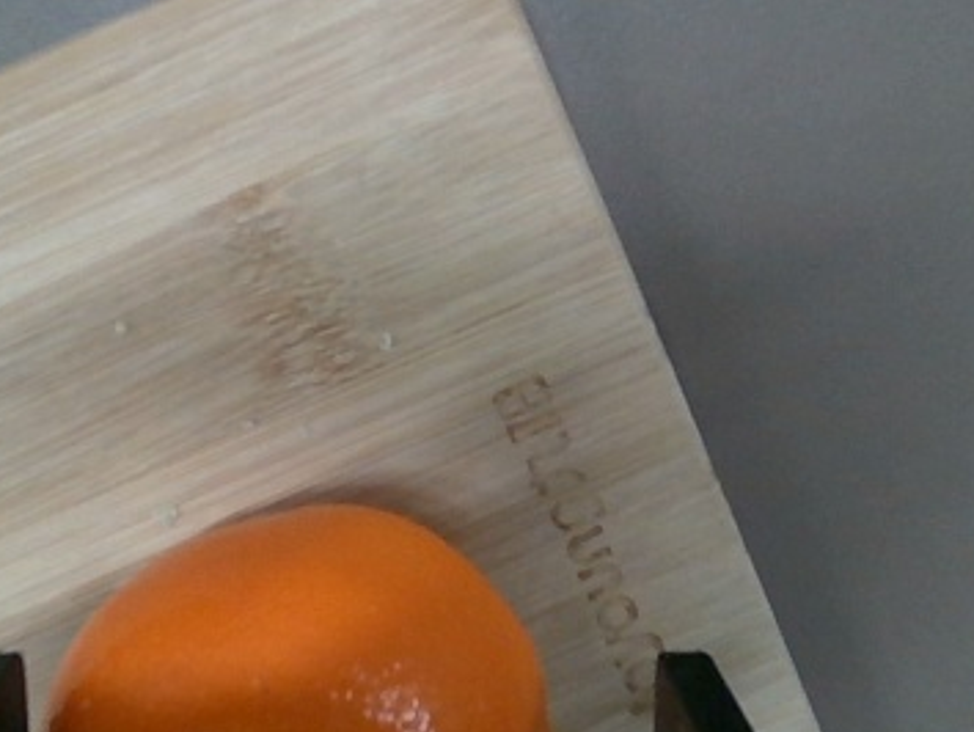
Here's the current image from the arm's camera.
> what correction lines the end effector up with the cutting board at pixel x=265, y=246? horizontal and vertical
Answer in centimeters. A rough figure will do.
1 to the left, then 7 up
> How much distance separates the camera from the orange, in centimeters? A rough figure will do.
14
> Robot, how far forward along the tool axis is the cutting board from your fingertips, in centimeters? A rough figure will do.
2
